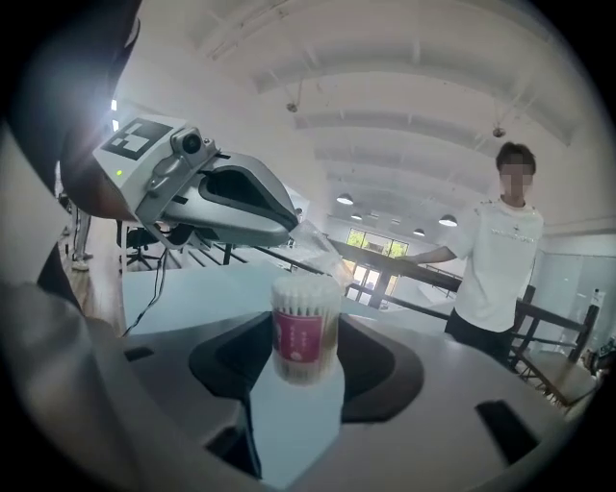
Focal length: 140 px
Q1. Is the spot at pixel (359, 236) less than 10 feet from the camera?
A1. No

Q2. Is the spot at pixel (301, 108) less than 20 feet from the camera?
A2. Yes

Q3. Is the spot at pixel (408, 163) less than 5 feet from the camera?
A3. No

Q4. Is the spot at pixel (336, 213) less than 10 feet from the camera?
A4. No

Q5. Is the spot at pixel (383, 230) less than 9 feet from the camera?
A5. No

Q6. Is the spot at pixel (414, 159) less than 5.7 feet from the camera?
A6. No

